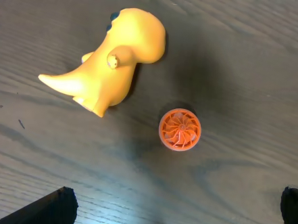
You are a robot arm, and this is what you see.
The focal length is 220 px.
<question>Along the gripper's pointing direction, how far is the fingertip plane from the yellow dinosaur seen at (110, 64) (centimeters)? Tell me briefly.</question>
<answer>14.1 centimetres in the pointing direction.</answer>
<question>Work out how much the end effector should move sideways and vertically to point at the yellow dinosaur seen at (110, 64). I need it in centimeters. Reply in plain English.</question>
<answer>Needs 6.2 centimetres left and 2.9 centimetres up to point at the yellow dinosaur seen at (110, 64).</answer>
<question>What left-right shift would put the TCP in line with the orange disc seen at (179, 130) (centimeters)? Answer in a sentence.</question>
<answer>It's 0.3 centimetres right.</answer>
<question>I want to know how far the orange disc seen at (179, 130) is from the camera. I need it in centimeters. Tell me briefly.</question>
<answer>Estimated at 26.0 centimetres.</answer>
